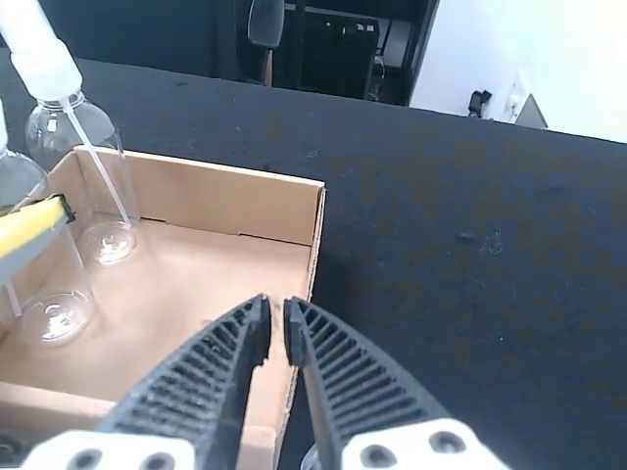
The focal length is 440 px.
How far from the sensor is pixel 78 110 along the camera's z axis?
206mm

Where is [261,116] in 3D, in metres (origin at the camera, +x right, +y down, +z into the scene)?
(-0.041, -0.102, 0.398)

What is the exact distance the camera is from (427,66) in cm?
169.4

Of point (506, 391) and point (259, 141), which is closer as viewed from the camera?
point (506, 391)

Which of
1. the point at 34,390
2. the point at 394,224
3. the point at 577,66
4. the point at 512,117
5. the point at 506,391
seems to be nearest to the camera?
the point at 34,390

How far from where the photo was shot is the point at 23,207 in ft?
0.586

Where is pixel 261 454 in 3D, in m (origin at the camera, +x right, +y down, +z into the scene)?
(-0.015, 0.075, 0.148)

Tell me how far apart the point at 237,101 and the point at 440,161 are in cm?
19.1

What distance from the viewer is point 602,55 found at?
35.87 inches

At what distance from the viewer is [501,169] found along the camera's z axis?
0.368 metres

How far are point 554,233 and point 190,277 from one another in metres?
0.253

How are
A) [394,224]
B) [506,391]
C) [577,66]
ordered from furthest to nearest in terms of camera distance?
[577,66] → [394,224] → [506,391]

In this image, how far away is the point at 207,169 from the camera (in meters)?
0.255

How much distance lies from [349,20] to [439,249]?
4.643 ft

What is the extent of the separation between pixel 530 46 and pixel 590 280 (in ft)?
4.008

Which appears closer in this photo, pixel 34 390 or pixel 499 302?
pixel 34 390

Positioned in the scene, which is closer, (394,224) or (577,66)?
(394,224)

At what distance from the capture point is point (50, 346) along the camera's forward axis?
230 millimetres

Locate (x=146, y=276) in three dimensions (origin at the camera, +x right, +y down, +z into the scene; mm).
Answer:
(-95, 28, 264)

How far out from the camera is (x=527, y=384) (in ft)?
0.770

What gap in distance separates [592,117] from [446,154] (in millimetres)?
747

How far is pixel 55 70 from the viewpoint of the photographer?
186 mm
